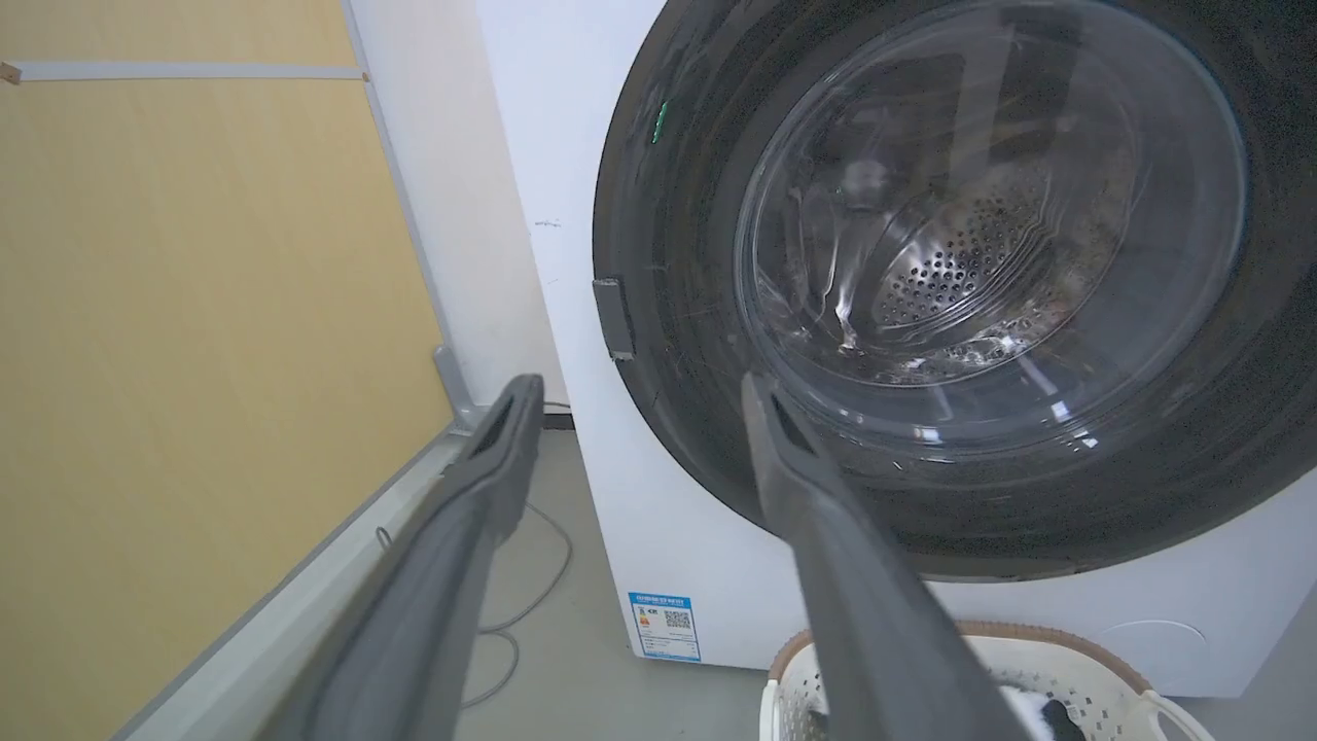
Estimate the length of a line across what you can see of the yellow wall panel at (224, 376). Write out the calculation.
True span ≈ 76.8 cm
Endpoints: (224, 78), (224, 629)
Apparent span = 629 - 78 = 551 px
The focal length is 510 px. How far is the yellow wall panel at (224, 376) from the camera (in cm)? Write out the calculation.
Distance from the camera = focal length * true span / apparent span = 510 * 76.8 / 551 = 71.1 cm
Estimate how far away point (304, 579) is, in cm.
81.3
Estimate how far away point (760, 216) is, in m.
0.366
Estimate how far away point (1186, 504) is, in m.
0.318
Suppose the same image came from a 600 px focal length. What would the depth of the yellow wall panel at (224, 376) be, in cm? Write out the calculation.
Distance from the camera = focal length * true span / apparent span = 600 * 76.8 / 551 = 83.6 cm
